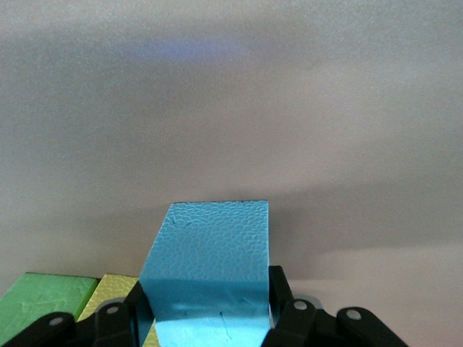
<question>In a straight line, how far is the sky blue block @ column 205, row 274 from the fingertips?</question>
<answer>Approx. 42 mm</answer>
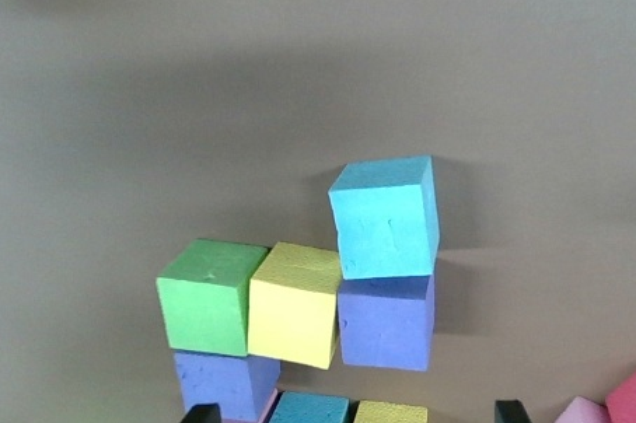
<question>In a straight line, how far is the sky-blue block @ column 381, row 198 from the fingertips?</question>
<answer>Approx. 177 mm</answer>
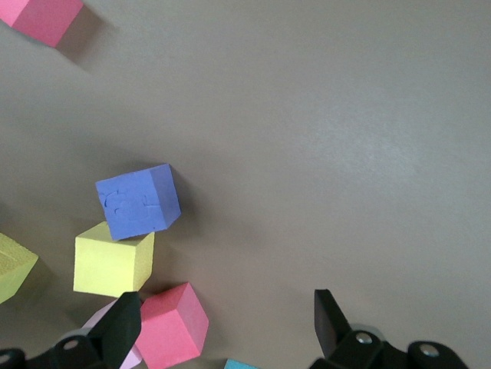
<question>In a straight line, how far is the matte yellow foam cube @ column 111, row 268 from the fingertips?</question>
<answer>Approx. 191 mm</answer>
